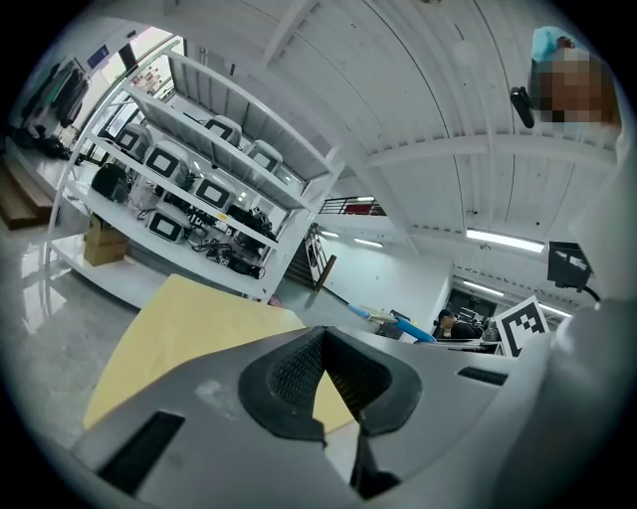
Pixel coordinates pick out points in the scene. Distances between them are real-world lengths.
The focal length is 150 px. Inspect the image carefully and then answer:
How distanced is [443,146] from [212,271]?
99.09 inches

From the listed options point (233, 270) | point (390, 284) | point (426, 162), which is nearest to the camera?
point (233, 270)

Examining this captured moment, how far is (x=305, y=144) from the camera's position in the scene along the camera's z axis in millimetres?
695

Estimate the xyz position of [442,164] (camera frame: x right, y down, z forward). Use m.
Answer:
(1.832, -1.378, 1.684)

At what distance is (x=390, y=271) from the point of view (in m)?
4.622

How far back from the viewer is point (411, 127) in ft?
4.684

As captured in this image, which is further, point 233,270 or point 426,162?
point 426,162

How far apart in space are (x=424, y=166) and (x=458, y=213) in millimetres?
1455

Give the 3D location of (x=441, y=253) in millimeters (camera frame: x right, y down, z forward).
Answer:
(3430, -80, 3600)

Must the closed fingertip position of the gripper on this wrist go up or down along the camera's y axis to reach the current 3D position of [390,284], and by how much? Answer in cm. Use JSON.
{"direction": "down", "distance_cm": 86.5}

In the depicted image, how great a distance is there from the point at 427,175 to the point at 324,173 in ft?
6.805

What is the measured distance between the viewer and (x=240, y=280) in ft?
2.354

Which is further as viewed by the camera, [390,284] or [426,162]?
[390,284]

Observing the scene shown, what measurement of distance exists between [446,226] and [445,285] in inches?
62.06

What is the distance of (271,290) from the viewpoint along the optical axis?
2.652 ft

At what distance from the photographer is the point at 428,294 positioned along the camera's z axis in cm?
345.8

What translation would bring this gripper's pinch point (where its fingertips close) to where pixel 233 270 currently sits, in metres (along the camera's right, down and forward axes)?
(-0.484, 0.030, 0.645)

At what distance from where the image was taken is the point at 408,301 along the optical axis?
150.00 inches

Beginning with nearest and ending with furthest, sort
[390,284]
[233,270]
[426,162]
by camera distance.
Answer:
1. [233,270]
2. [426,162]
3. [390,284]

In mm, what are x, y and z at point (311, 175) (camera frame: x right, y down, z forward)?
(-72, -621, 1076)

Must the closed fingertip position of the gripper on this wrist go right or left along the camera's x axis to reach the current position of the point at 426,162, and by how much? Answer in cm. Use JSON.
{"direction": "right", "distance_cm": 164.6}

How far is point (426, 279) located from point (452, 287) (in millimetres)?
735

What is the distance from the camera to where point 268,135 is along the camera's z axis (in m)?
0.739

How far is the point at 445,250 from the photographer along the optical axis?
11.557 feet

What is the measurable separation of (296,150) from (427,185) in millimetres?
2408
